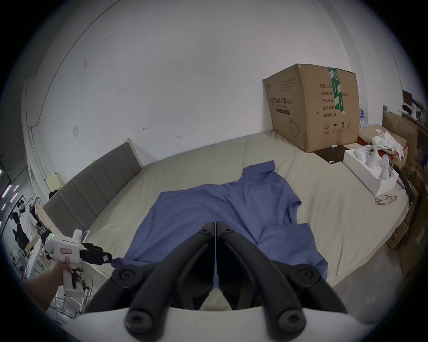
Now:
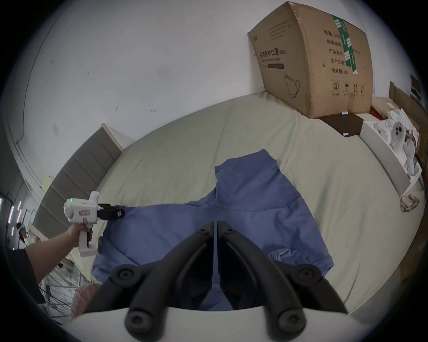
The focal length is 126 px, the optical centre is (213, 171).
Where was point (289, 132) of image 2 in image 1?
[290, 162]
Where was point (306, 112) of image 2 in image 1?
[304, 148]
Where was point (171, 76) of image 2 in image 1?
[199, 110]
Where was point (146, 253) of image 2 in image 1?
hidden
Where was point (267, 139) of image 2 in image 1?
[276, 167]
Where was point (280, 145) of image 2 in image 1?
[285, 171]
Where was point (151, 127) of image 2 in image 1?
[174, 151]
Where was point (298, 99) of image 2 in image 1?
[298, 138]
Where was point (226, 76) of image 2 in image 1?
[243, 116]
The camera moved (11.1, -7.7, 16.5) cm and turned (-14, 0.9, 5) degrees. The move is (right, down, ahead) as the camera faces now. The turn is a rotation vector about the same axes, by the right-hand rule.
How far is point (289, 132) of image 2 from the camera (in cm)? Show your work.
In image 1: (290, 162)
Lens distortion: too large to triangulate
Estimated depth ≈ 37.9 cm
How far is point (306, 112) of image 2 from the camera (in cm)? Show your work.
In image 1: (304, 148)
Lens distortion: too large to triangulate
Estimated depth ≈ 41.0 cm
